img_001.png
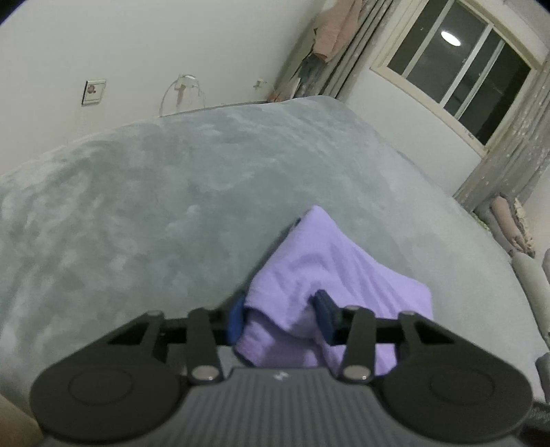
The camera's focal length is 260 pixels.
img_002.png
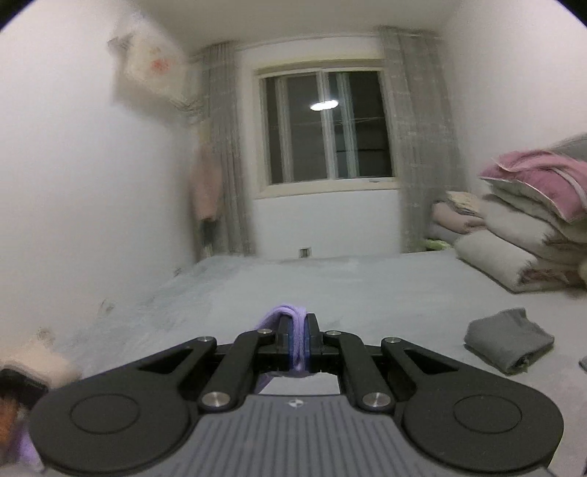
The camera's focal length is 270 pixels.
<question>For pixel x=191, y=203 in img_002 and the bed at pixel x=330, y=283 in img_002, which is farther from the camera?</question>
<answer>Pixel x=191, y=203 in img_002, by depth.</answer>
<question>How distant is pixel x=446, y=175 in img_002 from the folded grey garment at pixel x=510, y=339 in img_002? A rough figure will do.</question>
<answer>Roughly 89 in.</answer>
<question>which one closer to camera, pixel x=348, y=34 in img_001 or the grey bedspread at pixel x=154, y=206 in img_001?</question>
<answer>The grey bedspread at pixel x=154, y=206 in img_001, I think.</answer>
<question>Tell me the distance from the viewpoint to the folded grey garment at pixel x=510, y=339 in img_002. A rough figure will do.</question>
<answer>The camera is 16 in from the folded grey garment at pixel x=510, y=339 in img_002.</answer>
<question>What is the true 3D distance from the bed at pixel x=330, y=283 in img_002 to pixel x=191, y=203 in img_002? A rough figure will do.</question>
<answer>They're about 78 in apart.</answer>
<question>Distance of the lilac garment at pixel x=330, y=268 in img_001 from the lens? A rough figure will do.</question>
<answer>Looks like 7 in.</answer>
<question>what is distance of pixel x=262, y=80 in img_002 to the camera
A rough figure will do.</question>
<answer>The camera is 97 in from pixel x=262, y=80 in img_002.</answer>
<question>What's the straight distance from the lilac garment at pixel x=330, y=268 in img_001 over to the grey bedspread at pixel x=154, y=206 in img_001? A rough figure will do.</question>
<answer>Best guess: 5 in.</answer>
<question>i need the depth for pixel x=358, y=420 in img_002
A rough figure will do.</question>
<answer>Maybe 2 in.</answer>
